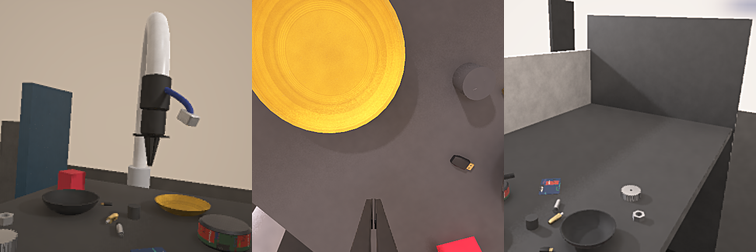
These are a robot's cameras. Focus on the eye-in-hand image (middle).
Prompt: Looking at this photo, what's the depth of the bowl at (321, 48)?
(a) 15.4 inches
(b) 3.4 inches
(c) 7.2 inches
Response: (c)

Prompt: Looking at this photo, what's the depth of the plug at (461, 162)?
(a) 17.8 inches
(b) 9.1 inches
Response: (b)

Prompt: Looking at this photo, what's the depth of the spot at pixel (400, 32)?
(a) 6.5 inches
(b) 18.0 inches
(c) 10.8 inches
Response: (a)

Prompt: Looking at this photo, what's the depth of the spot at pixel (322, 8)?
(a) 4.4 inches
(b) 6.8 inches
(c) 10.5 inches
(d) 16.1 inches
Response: (b)

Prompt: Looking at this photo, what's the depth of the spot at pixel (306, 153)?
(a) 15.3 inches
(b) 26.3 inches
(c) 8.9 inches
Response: (c)

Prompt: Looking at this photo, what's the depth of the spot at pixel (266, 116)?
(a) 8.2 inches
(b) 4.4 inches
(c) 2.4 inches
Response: (a)

